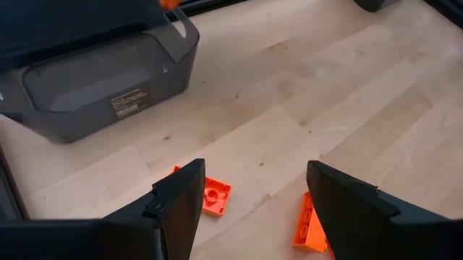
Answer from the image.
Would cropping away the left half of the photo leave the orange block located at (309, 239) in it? Yes
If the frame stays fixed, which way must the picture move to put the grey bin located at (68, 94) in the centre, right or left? Right
